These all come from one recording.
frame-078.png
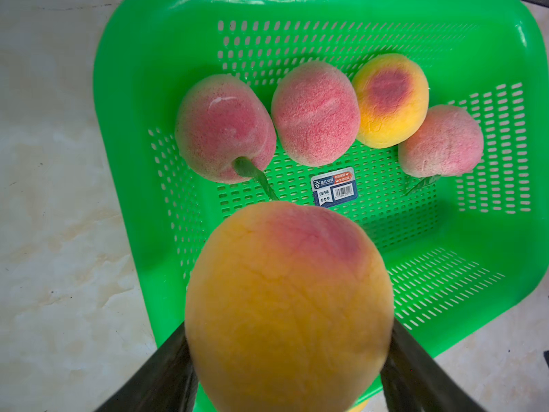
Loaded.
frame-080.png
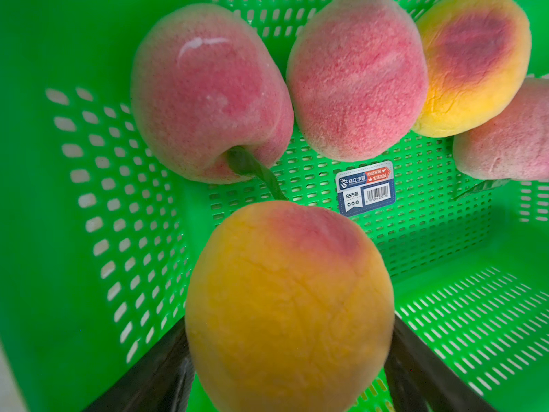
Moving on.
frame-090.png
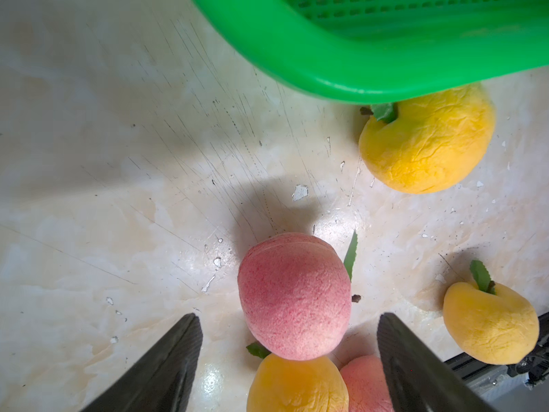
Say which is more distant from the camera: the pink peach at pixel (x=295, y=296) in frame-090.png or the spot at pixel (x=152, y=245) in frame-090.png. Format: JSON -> {"result": "spot at pixel (x=152, y=245) in frame-090.png"}
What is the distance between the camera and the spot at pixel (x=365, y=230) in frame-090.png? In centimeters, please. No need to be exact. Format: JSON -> {"result_cm": 21}
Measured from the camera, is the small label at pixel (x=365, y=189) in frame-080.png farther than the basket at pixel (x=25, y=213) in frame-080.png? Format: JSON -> {"result": true}
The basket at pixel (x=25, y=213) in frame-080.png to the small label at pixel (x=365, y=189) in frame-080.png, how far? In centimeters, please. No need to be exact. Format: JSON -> {"result_cm": 18}
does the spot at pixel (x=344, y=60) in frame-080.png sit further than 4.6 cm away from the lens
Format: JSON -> {"result": true}
